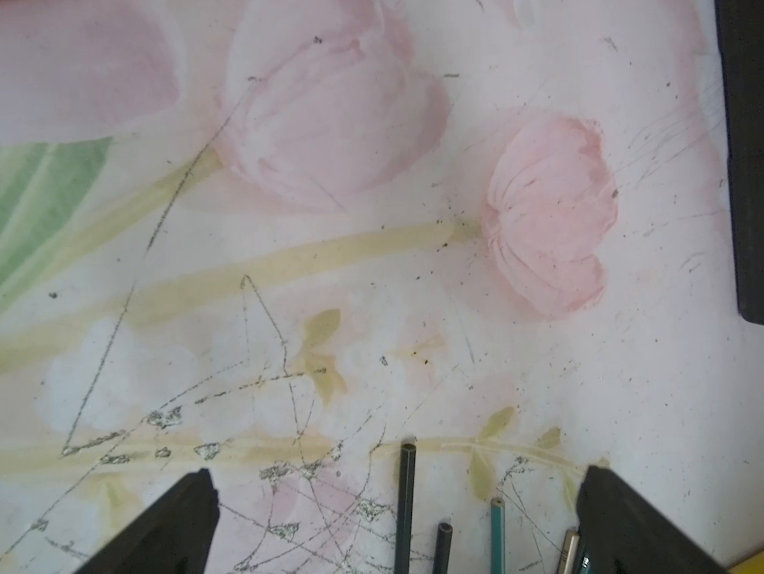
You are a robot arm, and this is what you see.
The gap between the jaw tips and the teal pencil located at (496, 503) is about 15 centimeters.
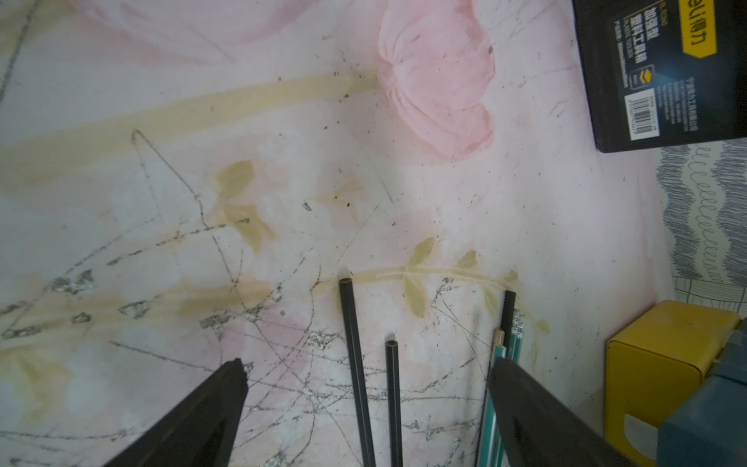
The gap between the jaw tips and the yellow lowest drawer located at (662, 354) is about 37 centimeters.
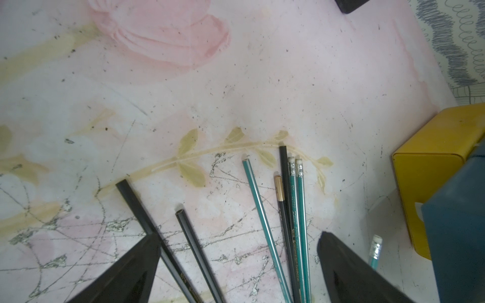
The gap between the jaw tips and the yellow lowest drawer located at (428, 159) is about 30 centimeters.
